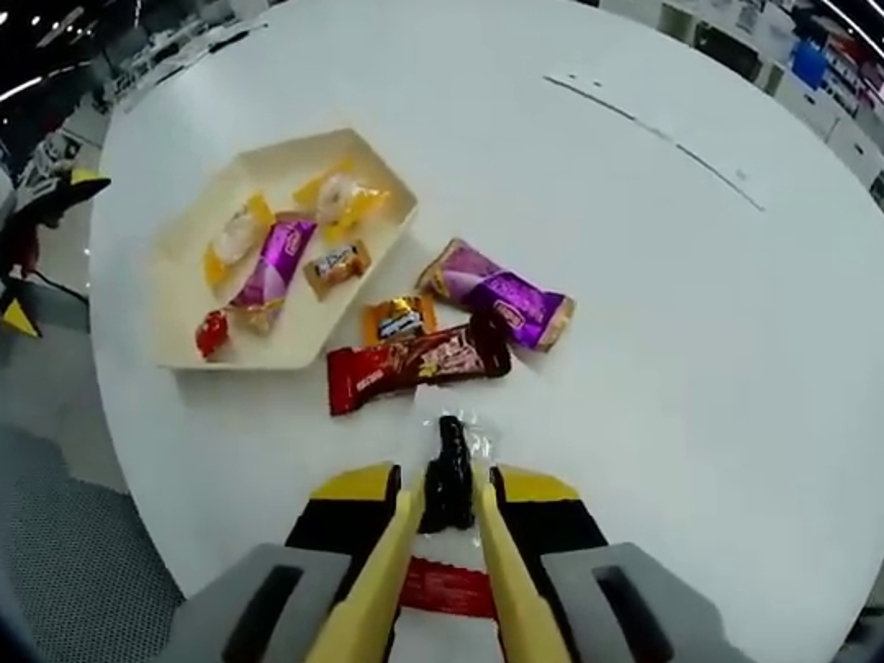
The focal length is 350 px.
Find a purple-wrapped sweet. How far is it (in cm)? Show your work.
Position in the image: (462, 277)
Edge pixels: (434, 261), (562, 330)
Apparent size = √((562 − 434)² + (330 − 261)²) = 145 px
Real size ≈ 8.3 cm
Distance from the camera = focal length × real size / apparent size = 350 × 8.3 / 145 = 20.0 cm
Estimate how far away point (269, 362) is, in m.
0.185
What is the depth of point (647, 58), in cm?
40.2
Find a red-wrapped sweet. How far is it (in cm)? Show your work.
Position in the image: (470, 351)
Edge pixels: (329, 383), (502, 341)
Apparent size = √((502 − 329)² + (383 − 341)²) = 178 px
Real size ≈ 9.5 cm
Distance from the camera = focal length × real size / apparent size = 350 × 9.5 / 178 = 18.7 cm
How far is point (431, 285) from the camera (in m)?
0.197
